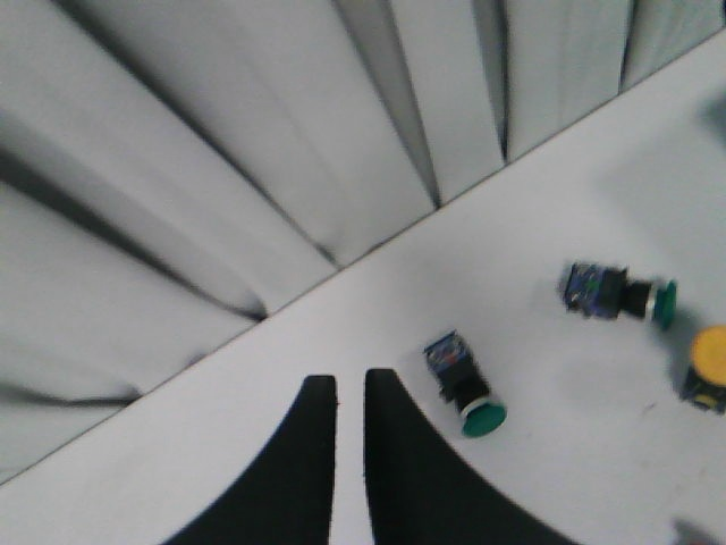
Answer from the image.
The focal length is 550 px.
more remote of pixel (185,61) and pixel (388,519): pixel (185,61)
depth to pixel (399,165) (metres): 0.464
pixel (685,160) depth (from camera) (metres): 0.496
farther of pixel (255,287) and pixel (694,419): pixel (255,287)
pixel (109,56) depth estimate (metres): 0.286
